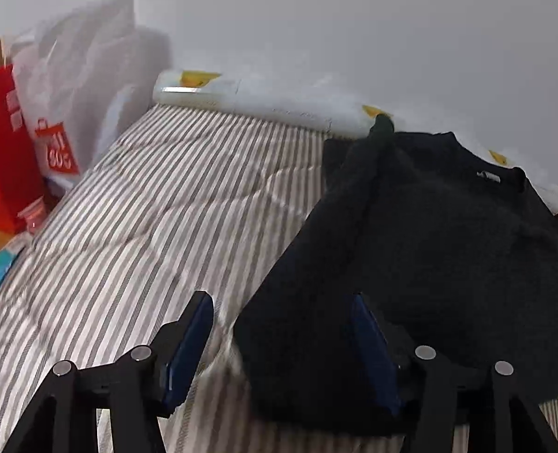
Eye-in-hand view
depth to point (236, 121) = 34.3cm
the grey-and-white striped quilted bed cover at (125, 226) distance from viewpoint = 19.5cm
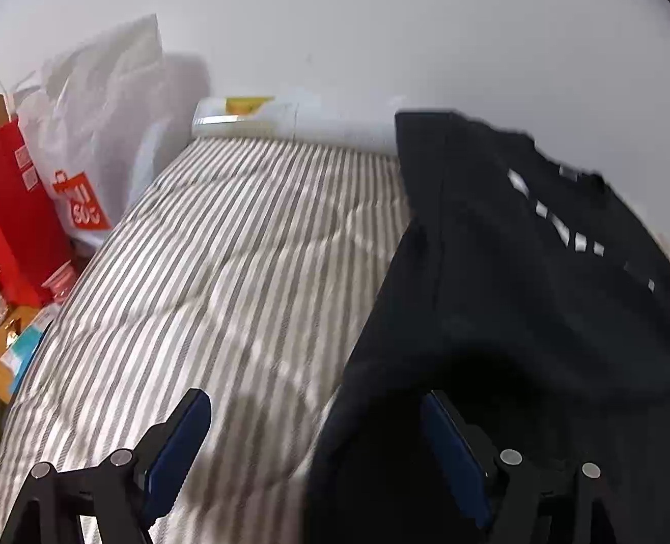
depth to the striped mattress at (229, 282) = 17.7cm
the black sweatshirt at (550, 313) distance from viewpoint = 15.3cm
